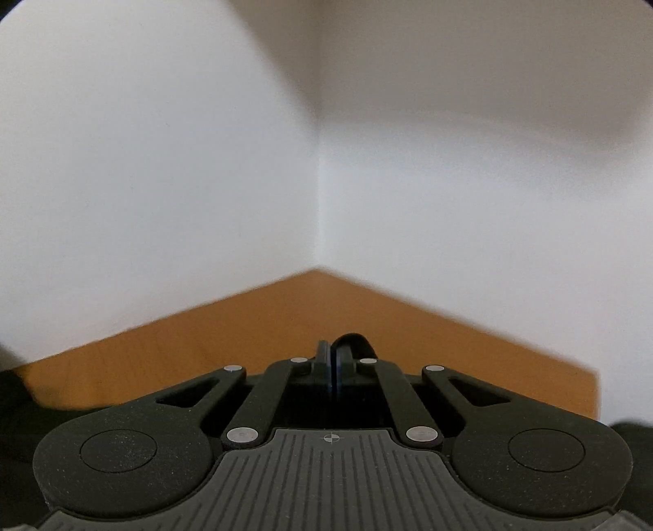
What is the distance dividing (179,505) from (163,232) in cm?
44.8

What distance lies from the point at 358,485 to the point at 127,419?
5.4 centimetres

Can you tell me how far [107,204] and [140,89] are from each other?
0.170 m

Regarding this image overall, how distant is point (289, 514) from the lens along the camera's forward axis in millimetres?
37

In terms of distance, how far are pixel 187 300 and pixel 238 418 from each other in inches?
17.56

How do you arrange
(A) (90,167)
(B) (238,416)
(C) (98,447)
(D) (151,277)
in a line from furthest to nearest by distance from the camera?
(D) (151,277) > (A) (90,167) > (B) (238,416) > (C) (98,447)

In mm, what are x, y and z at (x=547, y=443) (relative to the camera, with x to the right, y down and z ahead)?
(46, 36, 46)

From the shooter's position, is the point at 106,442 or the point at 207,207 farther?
the point at 207,207

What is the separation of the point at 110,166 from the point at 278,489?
0.432 m

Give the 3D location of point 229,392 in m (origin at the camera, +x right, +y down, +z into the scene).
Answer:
(-0.028, 0.031, 0.074)

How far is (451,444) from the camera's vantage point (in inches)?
2.14

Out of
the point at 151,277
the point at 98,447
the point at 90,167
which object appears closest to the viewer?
the point at 98,447

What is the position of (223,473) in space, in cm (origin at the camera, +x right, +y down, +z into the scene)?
(-2.0, 3.5, 4.4)

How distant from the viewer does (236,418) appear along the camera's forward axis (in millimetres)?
62

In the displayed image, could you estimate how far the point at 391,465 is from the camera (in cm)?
4.8

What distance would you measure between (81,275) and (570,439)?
18.01 inches

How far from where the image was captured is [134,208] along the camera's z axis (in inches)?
14.08

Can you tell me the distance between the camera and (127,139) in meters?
0.318

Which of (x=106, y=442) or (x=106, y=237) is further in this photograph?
(x=106, y=237)

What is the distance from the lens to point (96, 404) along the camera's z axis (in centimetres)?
22.0

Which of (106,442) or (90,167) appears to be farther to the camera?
(90,167)

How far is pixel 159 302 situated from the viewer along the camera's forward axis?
41.6 cm

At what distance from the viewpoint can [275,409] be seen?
0.068m
